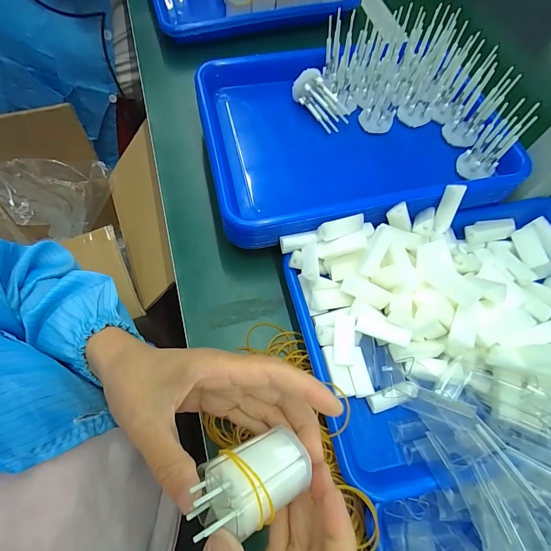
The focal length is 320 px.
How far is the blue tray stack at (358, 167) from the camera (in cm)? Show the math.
Opposite edges: (217, 205), (523, 148)
True size ≈ 37.4 cm
Apparent size = √((523 - 217)² + (205 - 148)²) = 311 px
Depth = focal length · true size / apparent size = 320 · 37.4 / 311 = 38.5 cm
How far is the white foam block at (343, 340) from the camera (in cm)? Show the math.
Opposite edges: (344, 314), (344, 365)
True size ≈ 4.8 cm
Apparent size = 365 - 314 = 51 px
Depth = focal length · true size / apparent size = 320 · 4.8 / 51 = 30.1 cm
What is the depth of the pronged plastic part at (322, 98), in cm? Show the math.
Opposite edges: (299, 75), (337, 132)
True size ≈ 8.2 cm
Apparent size = √((337 - 299)² + (132 - 75)²) = 69 px
Depth = focal length · true size / apparent size = 320 · 8.2 / 69 = 38.0 cm
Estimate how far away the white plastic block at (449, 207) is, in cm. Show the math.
Opposite edges: (458, 185), (436, 235)
True size ≈ 5.6 cm
Apparent size = √((458 - 436)² + (235 - 185)²) = 55 px
Depth = focal length · true size / apparent size = 320 · 5.6 / 55 = 32.6 cm
